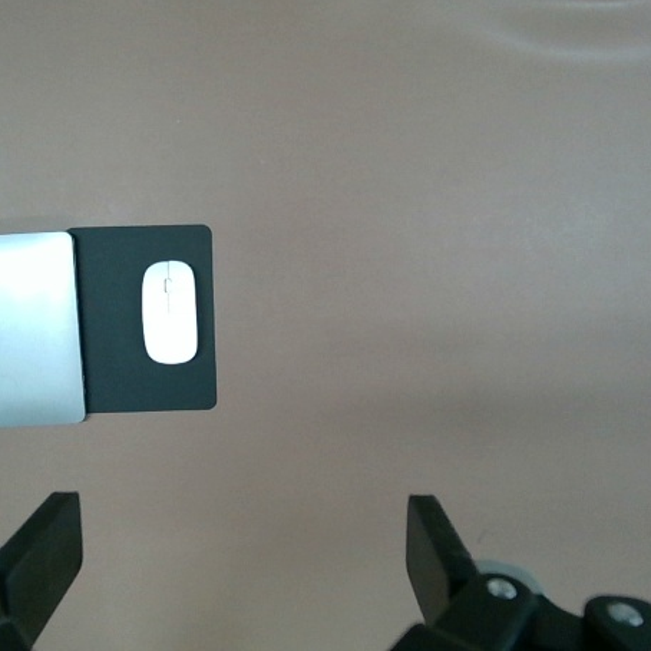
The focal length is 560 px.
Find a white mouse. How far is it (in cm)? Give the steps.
Pixel: (169, 298)
Edges: (169, 261), (169, 363)
Span in pixels = 363 - 261 = 102 px
Physical span ~ 11.3 cm
Distance = focal length * physical span / span in pixels = 560 * 11.3 / 102 = 62.0 cm
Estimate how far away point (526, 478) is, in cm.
65.4
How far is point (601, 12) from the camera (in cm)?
63.1
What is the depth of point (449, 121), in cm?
62.8
